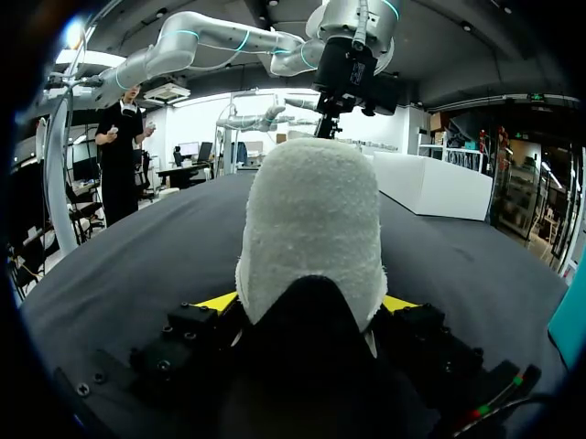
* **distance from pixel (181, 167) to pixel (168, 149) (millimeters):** 4261
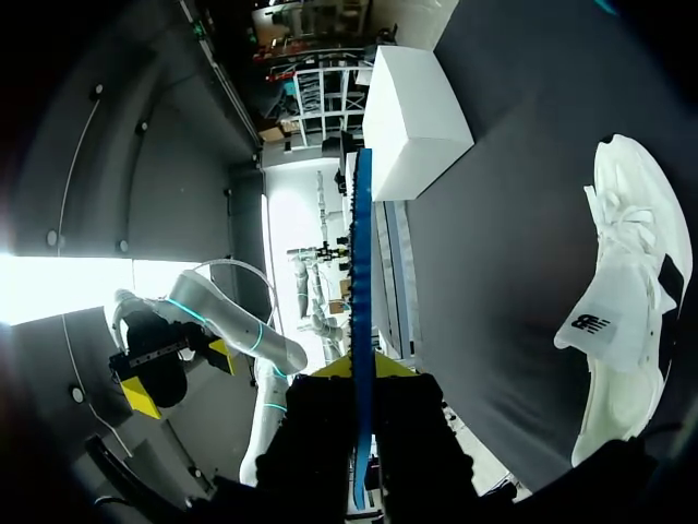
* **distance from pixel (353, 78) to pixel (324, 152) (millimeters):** 1626
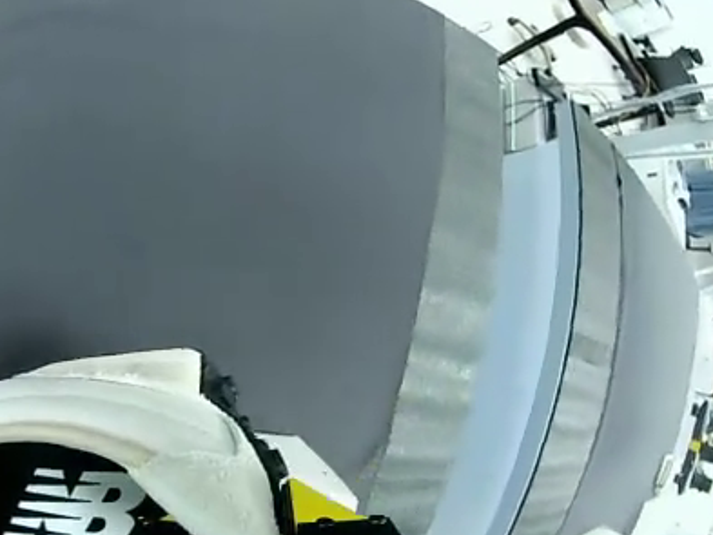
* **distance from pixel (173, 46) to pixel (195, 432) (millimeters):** 423
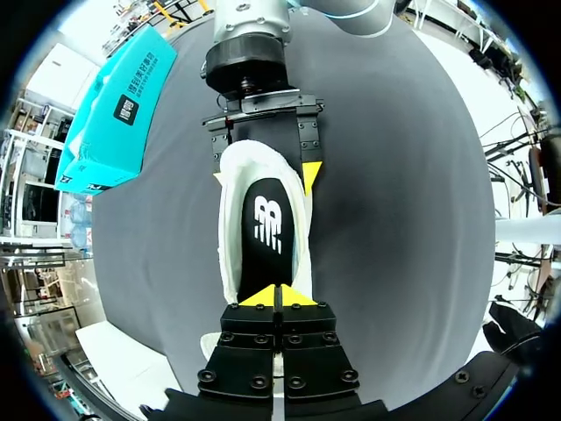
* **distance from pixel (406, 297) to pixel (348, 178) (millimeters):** 183
